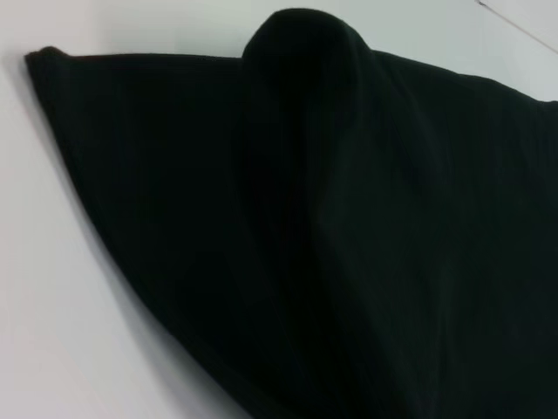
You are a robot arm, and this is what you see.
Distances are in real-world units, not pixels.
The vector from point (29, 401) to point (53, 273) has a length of 3.7 cm.
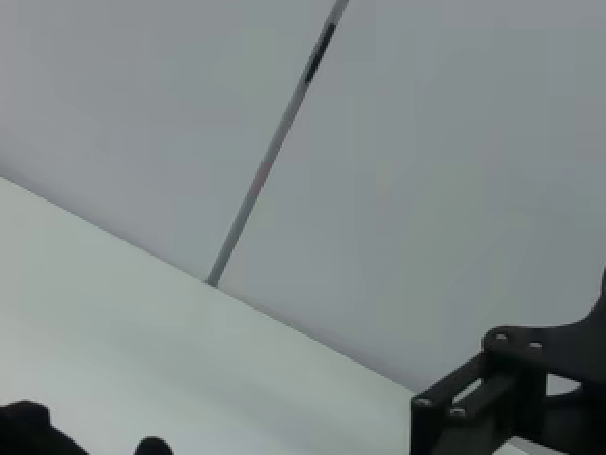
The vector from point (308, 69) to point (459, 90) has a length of 10.2 cm.
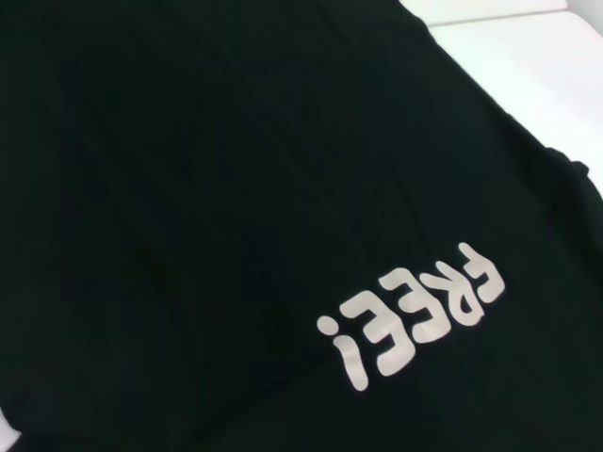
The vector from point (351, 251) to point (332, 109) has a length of 14.2 cm.
